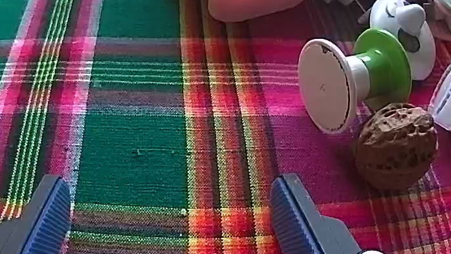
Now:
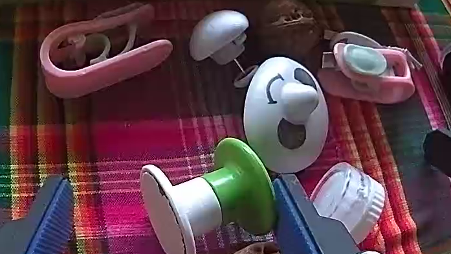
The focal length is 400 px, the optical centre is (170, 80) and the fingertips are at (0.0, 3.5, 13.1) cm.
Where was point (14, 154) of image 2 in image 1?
[185, 56]
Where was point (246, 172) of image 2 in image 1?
[386, 51]
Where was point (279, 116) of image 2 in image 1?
[397, 27]
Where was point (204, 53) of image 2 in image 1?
out of view
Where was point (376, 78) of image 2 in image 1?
out of view
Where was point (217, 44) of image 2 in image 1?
out of view
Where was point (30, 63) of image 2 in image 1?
out of view
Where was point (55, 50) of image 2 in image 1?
out of view
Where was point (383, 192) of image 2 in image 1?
out of view
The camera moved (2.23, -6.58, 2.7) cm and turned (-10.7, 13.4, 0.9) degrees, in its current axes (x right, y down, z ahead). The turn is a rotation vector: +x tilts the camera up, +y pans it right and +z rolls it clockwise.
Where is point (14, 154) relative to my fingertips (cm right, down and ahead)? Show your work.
Match in image 1: (185, 56)
Lens distortion: significant, but it mostly cancels in the depth
Without the rotation = (185, 56) rotated by (10.7, -13.4, -0.9) degrees = (88, -22)
Shift in y = -22 - 154 = -176 px
Pixels from centre = -22 - 80 = -102 px
Depth = (focal length * move down - pixels from centre * move ahead) / shift = (400 * (-6.58) - (-102) * 2.7) / (-176) = (-2632 - (-275.4)) / (-176) = -2356.6 / (-176) = 13.4 cm
Right of the camera ~ -5.6 cm
Down from the camera ~ 2.6 cm
From the fingertips = (right, down, depth) - fingertips = (-5.6, 2.6, 13.4) - (0.0, 3.5, 13.1) = (-5.6, -0.9, 0.3) cm
Between the fingers? no
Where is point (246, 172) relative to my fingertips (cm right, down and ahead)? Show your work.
Match in image 1: (386, 51)
Lens distortion: significant, but it mostly cancels in the depth
Without the rotation = (386, 51) rotated by (10.7, -13.4, -0.9) degrees = (280, -23)
Shift in y = -23 - 172 = -195 px
Pixels from centre = -23 - 80 = -103 px
Depth = (focal length * move down - pixels from centre * move ahead) / shift = (400 * (-6.58) - (-103) * 2.7) / (-195) = (-2632 - (-278.1)) / (-195) = -2353.9 / (-195) = 12.1 cm
Right of the camera = (x - centre x) * depth / focal length = (246 - 170) * 12.1 / 400 = 2.3 cm
Down from the camera = (y - centre y) * depth / focal length = (172 - 80) * 12.1 / 400 = 2.8 cm
From the fingertips = (right, down, depth) - fingertips = (2.3, 2.8, 12.1) - (0.0, 3.5, 13.1) = (2.3, -0.7, -1.0) cm
Between the fingers? maybe
